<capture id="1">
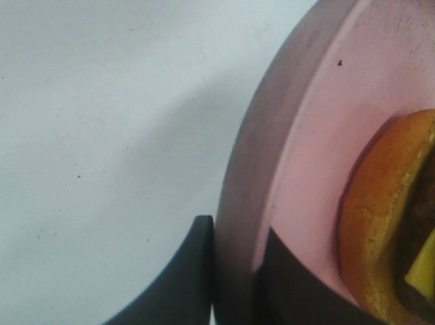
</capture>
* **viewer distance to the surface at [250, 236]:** 3 in
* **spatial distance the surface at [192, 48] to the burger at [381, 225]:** 9 in
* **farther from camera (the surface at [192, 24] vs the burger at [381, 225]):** The surface at [192, 24]
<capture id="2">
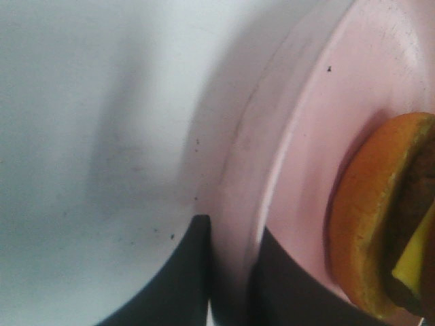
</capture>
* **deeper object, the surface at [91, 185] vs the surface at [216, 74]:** The surface at [216, 74]
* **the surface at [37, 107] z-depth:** 4 in
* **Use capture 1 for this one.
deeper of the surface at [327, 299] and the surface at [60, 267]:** The surface at [60, 267]
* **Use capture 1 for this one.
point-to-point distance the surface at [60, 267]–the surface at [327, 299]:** 9 in
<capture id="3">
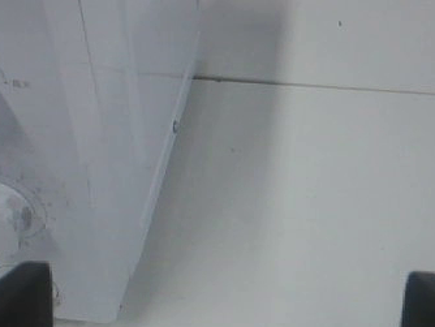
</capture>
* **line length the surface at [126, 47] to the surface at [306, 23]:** 12 in
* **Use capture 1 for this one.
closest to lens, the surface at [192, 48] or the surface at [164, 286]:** The surface at [164, 286]
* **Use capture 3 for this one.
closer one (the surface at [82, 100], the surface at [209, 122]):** The surface at [82, 100]
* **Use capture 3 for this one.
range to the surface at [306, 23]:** 24 in
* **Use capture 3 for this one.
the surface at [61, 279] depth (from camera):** 13 in
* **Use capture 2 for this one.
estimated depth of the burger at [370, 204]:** 6 in
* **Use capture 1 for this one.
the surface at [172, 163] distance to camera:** 12 in
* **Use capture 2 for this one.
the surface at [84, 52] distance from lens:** 4 in
